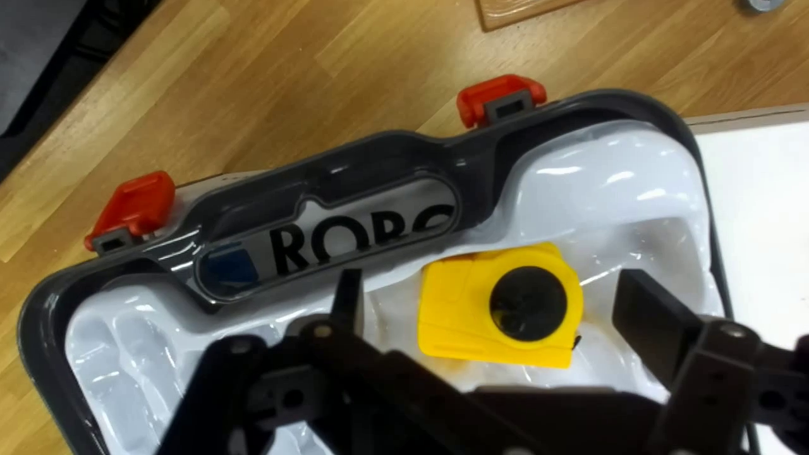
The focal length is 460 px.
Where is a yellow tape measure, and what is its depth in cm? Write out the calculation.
Pixel: (455, 309)
Endpoints: (419, 296), (583, 307)
Size in the image = sqrt((583 - 419)^2 + (307 - 296)^2) = 164 px
True size ≈ 6.7 cm
Depth = focal length * true size / size in the image = 460 * 6.7 / 164 = 18.8 cm
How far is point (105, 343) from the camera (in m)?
0.203
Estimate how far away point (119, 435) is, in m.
0.209
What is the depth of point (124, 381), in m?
0.209
